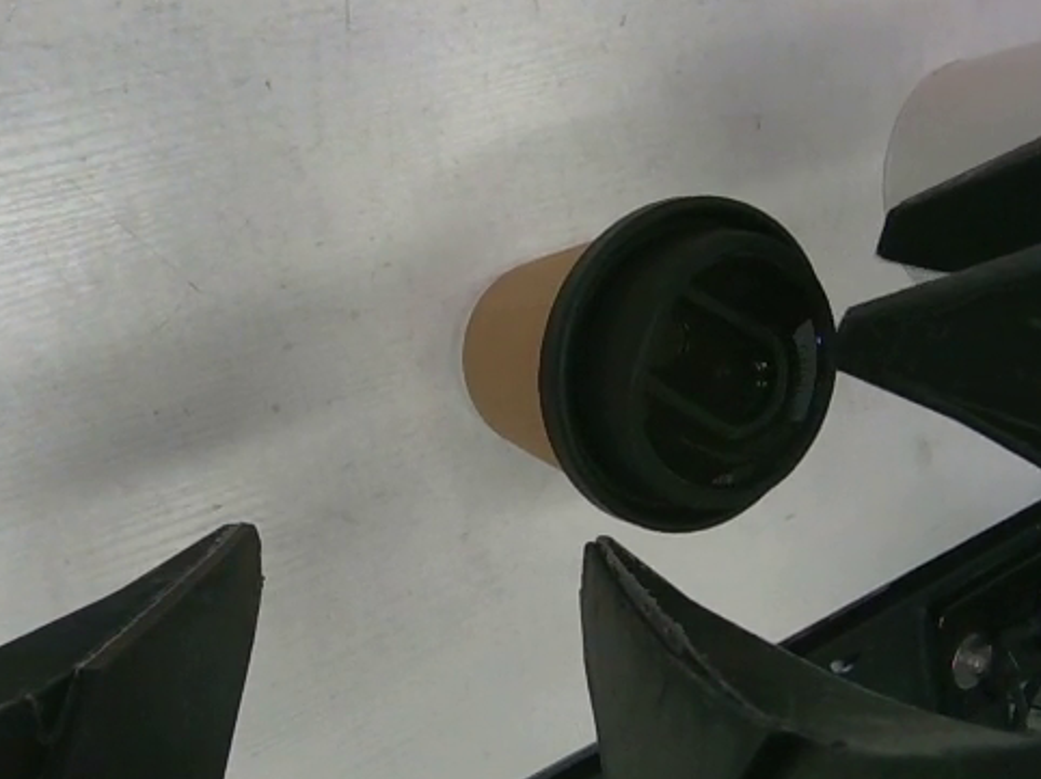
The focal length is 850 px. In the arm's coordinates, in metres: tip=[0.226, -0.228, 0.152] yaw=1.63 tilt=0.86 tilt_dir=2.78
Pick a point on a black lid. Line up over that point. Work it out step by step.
Black lid: at (687, 352)
Spot straight below the gripper: (253, 458)
Error right in the image ≈ 0.087 m
Error up in the image ≈ 0.036 m
Image right, in the arm's axes = (cos(yaw), sin(yaw)) = (cos(1.63), sin(1.63)) = (-0.059, 0.998)
Image up, in the arm's axes = (-sin(yaw), cos(yaw)) = (-0.998, -0.059)
Move = error right · image right + error up · image up = 0.087 · (-0.059, 0.998) + 0.036 · (-0.998, -0.059) = (-0.041, 0.085) m
New position = tip + move = (0.226, -0.228) + (-0.041, 0.085) = (0.185, -0.143) m
Distance to move = √((-0.041)² + 0.085²) = 0.094 m
Lined up already (within 0.02 m)? 0.094 ≥ 0.02, so no
